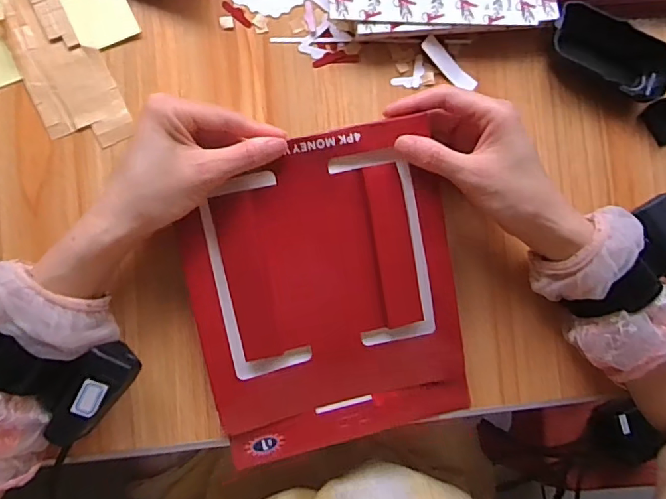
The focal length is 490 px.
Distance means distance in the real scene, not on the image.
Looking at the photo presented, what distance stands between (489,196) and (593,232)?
0.265 ft

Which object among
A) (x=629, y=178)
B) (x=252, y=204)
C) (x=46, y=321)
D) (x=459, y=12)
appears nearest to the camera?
(x=46, y=321)

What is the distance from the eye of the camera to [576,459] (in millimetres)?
724

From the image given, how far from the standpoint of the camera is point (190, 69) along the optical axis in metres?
0.391

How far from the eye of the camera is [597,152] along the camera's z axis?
440 mm

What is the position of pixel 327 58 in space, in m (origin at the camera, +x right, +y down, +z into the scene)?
(-0.005, -0.159, 0.410)

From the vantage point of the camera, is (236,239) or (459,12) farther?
(459,12)

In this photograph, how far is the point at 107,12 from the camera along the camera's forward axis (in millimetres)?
381

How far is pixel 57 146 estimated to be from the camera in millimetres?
372

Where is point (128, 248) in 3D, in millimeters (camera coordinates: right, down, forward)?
(-134, -1, 317)

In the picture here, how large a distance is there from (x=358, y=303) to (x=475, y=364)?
0.115 metres

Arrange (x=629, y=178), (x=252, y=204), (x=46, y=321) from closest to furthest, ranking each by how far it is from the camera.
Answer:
(x=46, y=321) < (x=252, y=204) < (x=629, y=178)

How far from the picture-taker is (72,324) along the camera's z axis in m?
0.301

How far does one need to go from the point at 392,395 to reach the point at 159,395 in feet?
0.592

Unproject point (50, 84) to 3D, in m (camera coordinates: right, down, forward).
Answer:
(-0.218, -0.127, 0.372)

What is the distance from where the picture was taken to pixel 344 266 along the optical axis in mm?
373

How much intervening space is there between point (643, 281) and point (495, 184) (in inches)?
5.18

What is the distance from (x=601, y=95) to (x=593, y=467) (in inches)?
21.17

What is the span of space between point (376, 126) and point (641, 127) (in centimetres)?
26.4

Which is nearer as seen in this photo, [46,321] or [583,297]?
[46,321]

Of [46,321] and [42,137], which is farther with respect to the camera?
[42,137]

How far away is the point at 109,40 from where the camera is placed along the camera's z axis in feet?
1.250

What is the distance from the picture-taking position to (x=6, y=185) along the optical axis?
0.364m
